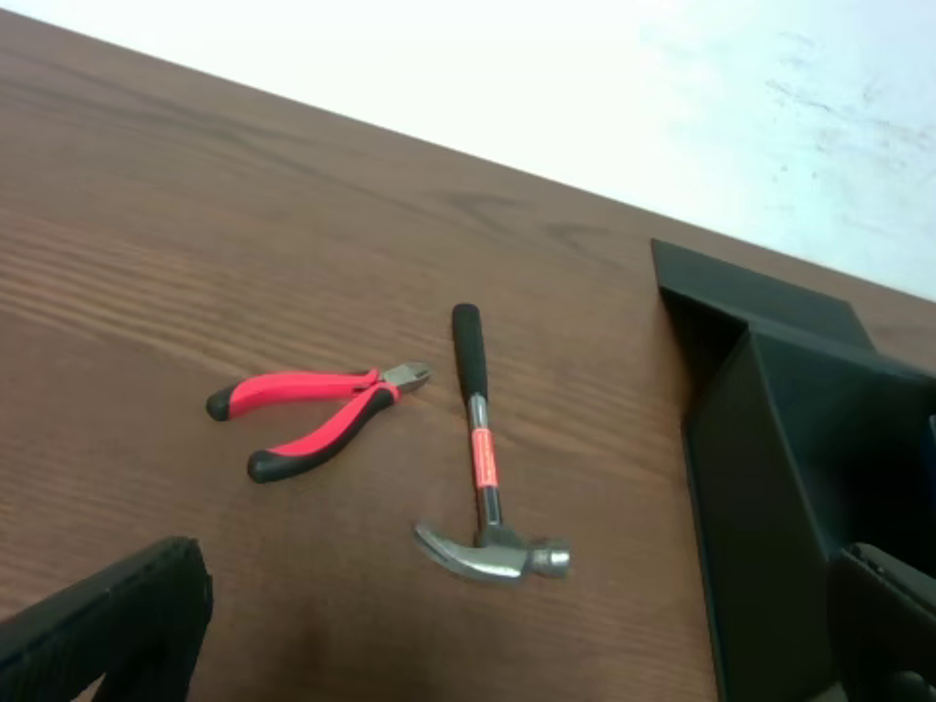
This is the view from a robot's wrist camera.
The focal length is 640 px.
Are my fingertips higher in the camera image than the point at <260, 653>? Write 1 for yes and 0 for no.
1
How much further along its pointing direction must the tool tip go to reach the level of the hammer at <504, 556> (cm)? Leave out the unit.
13.1
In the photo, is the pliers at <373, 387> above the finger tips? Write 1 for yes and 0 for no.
1
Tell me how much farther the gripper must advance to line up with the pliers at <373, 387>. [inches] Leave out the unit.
8.1
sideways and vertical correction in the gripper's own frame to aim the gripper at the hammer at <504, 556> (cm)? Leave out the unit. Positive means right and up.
(-0.6, -12.2)
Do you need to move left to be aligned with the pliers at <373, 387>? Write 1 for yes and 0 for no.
1
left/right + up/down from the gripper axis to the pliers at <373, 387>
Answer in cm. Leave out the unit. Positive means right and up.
(-7.2, -8.2)
